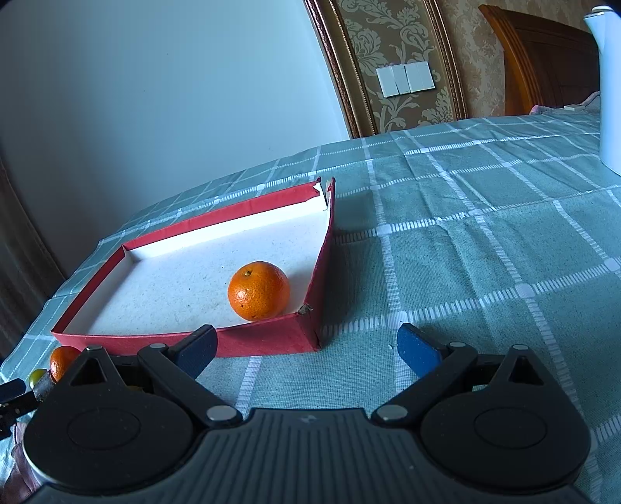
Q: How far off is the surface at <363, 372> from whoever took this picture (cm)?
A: 14.8
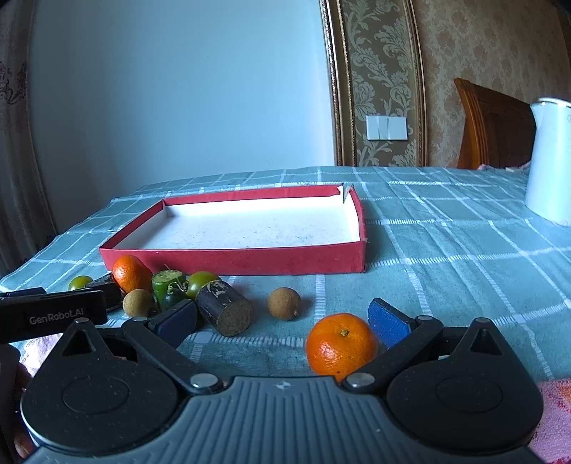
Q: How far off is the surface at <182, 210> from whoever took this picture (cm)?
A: 44.3
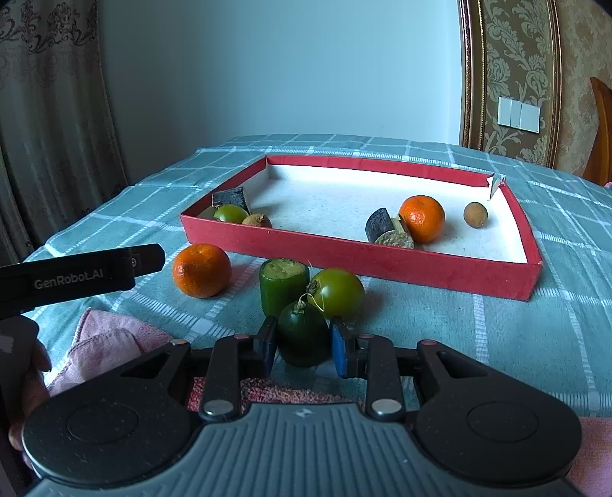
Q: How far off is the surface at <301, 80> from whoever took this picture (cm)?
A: 75.9
